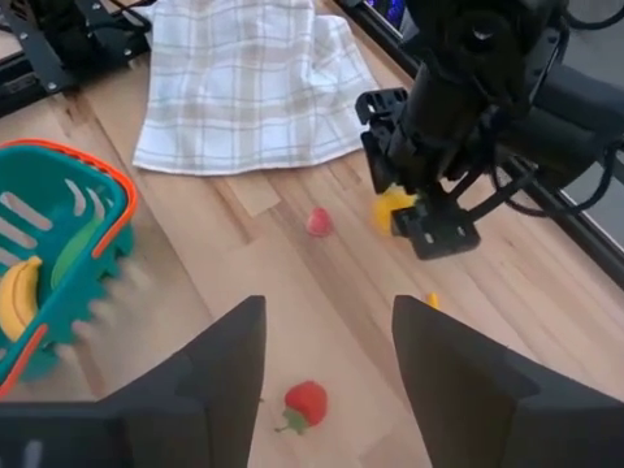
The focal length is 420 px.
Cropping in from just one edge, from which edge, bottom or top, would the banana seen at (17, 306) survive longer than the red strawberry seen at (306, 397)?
bottom

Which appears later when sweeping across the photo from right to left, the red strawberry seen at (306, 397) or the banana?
the banana

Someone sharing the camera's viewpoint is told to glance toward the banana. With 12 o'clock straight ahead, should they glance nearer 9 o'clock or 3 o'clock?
9 o'clock

